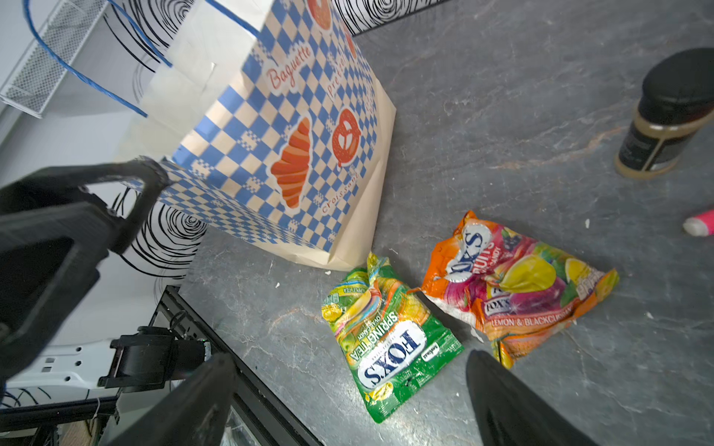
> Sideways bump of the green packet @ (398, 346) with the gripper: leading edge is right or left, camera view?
right
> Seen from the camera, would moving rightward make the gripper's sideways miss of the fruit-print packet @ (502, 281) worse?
no
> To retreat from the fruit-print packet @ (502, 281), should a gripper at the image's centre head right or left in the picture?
left
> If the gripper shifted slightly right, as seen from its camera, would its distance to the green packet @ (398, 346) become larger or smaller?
smaller
